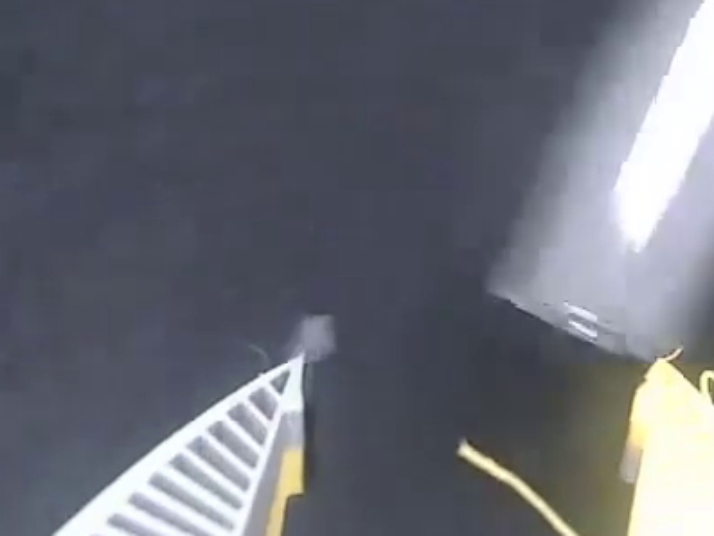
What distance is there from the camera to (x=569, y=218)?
20.4 centimetres

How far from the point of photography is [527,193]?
203mm

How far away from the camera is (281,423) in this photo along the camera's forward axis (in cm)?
11.5

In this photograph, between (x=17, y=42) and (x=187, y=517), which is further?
(x=17, y=42)

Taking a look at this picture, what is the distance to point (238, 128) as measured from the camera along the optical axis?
0.661 feet

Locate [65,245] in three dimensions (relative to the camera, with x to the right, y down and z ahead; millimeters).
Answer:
(-69, -5, 200)

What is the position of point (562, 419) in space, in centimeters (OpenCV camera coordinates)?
(5.2, 3.8, 20.3)

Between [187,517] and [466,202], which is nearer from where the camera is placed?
[187,517]

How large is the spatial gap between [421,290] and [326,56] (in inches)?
2.46

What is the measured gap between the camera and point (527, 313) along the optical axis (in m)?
0.203

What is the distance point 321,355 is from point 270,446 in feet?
0.306

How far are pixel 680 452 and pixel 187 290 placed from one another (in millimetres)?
128

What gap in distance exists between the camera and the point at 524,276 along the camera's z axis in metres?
0.203

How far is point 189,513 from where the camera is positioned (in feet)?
0.316

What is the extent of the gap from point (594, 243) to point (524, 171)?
2.5 cm

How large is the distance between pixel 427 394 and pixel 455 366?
0.010m

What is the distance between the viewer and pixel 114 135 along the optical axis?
201mm

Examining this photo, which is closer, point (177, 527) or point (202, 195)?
point (177, 527)

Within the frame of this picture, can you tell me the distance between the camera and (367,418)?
0.662 ft

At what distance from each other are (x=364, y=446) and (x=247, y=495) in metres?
0.104

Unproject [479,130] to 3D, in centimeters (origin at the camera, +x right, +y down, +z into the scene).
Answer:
(3.1, -3.4, 20.3)
